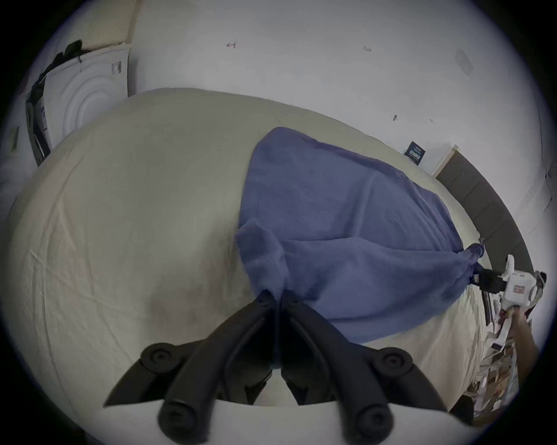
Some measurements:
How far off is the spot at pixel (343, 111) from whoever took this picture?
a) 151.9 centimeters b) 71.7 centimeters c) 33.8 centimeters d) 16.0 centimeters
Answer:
b
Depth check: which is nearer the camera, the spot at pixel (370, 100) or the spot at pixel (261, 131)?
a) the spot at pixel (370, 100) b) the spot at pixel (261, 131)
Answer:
b
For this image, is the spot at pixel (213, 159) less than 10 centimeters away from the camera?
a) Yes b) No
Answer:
b
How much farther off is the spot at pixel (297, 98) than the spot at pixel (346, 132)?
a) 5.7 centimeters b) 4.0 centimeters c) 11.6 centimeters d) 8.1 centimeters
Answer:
c
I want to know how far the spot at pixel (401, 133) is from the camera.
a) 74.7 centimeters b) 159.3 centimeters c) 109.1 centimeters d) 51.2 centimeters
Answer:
a
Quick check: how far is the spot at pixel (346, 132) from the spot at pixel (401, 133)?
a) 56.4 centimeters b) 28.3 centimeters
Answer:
a
